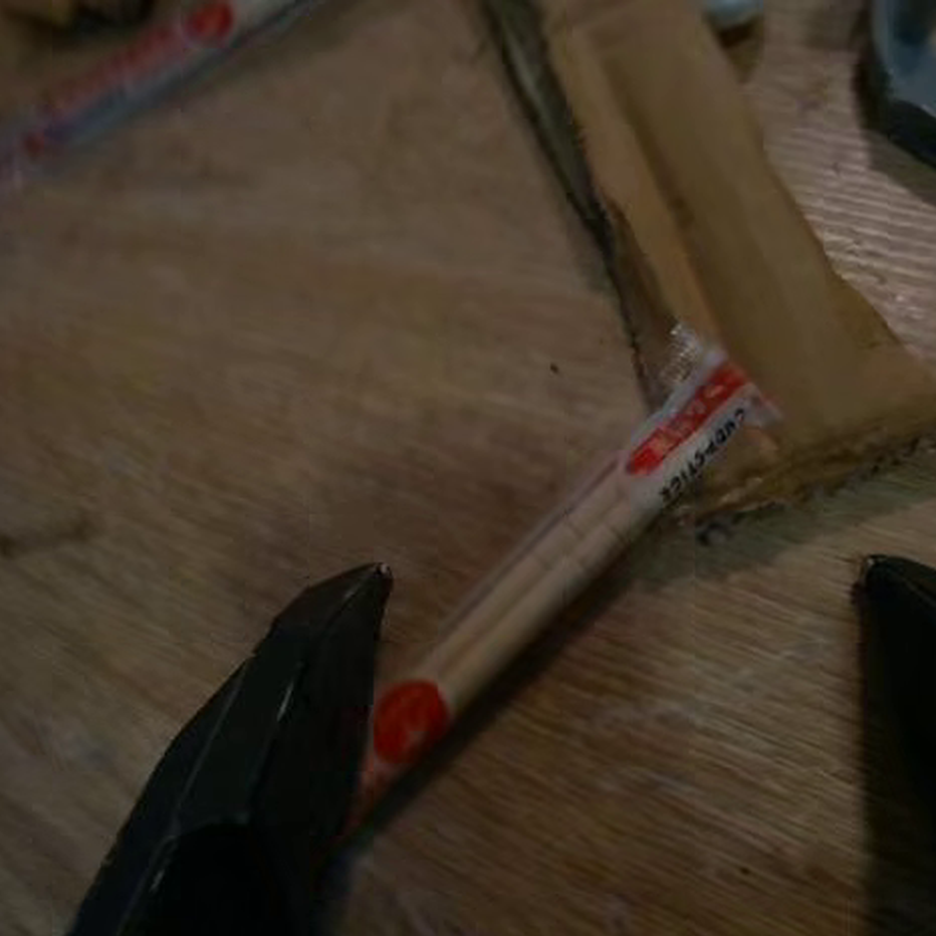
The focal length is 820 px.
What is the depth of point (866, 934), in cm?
9.0
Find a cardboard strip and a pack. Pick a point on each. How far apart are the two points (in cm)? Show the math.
Cardboard strip: at (728, 302), depth ≈ 10.9 cm
Pack: at (567, 531), depth ≈ 10.1 cm
Offset in the image plane ≈ 3.7 cm
Depth offset = 10.9 - 10.1 = 0.8 cm
Distance = √(offset in the image plane² + depth offset²) = √(3.7² + 0.8²) = 3.8 cm
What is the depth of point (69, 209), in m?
0.152
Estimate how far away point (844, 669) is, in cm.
9.9
